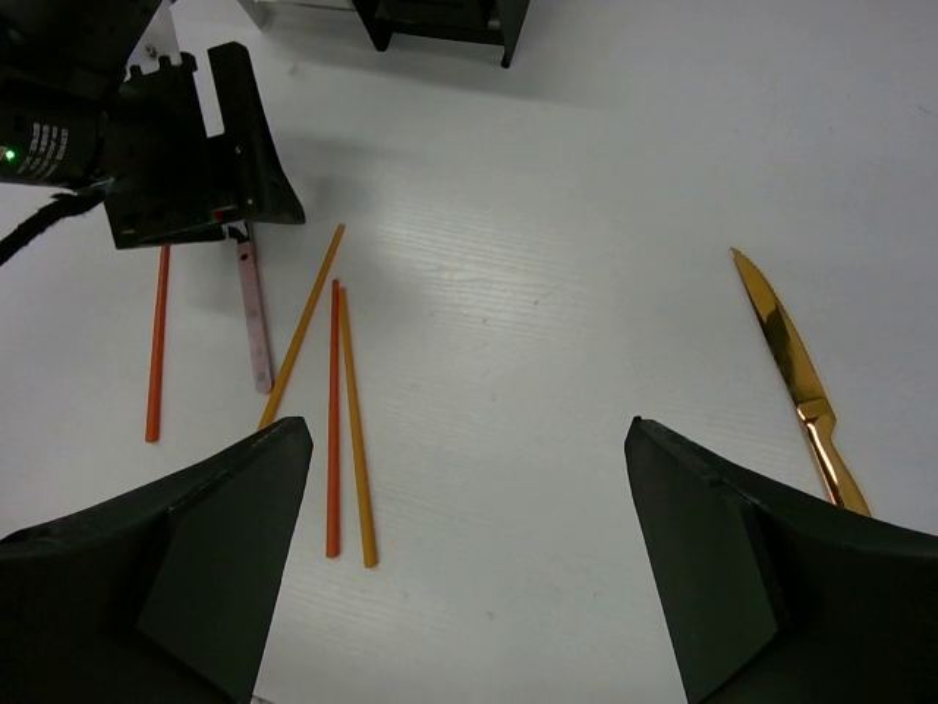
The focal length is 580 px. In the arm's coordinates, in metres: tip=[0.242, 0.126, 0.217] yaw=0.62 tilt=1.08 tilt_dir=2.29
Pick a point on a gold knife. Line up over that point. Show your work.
Gold knife: at (799, 385)
Where the gripper would land: (538, 456)
Gap right in the picture ≈ 0.154 m
Gap up in the picture ≈ 0.039 m
Picture right, in the arm's axes = (cos(yaw), sin(yaw)) = (cos(0.62), sin(0.62)) = (0.814, 0.581)
Picture up, in the arm's axes = (-sin(yaw), cos(yaw)) = (-0.581, 0.814)
Move = gap right · picture right + gap up · picture up = 0.154 · (0.814, 0.581) + 0.039 · (-0.581, 0.814) = (0.103, 0.121) m
Goal = tip + move = (0.242, 0.126) + (0.103, 0.121) = (0.345, 0.247) m
Length of the move = √(0.103² + 0.121²) = 0.159 m
Lined up before the move (within 0.02 m)? 0.159 ≥ 0.02, so no
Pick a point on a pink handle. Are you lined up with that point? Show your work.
Pink handle: at (255, 316)
Where the gripper would land: (538, 456)
Gap right in the picture ≈ -0.198 m
Gap up in the picture ≈ 0.101 m
Picture right, in the arm's axes = (cos(yaw), sin(yaw)) = (cos(0.62), sin(0.62)) = (0.814, 0.581)
Picture up, in the arm's axes = (-sin(yaw), cos(yaw)) = (-0.581, 0.814)
Move = gap right · picture right + gap up · picture up = -0.198 · (0.814, 0.581) + 0.101 · (-0.581, 0.814) = (-0.220, -0.033) m
Goal = tip + move = (0.242, 0.126) + (-0.220, -0.033) = (0.022, 0.093) m
Length of the move = √((-0.220)² + (-0.033)²) = 0.222 m
Lined up (within 0.02 m)? 0.222 ≥ 0.02, so no
